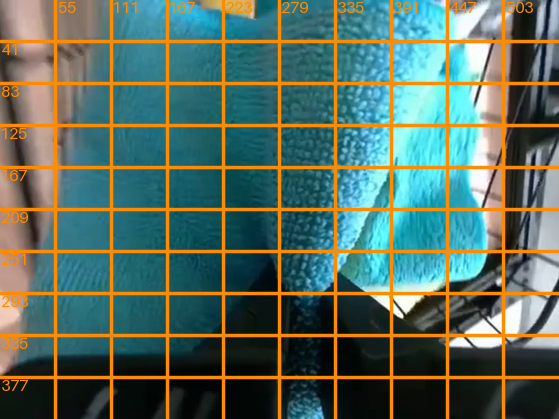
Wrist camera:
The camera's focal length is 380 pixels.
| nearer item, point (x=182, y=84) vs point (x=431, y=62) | point (x=431, y=62) |
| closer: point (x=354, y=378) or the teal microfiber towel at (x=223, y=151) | point (x=354, y=378) |
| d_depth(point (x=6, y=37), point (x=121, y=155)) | 6.3 cm |
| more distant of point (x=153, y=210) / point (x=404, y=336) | point (x=153, y=210) |
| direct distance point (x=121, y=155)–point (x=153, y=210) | 1.9 cm |
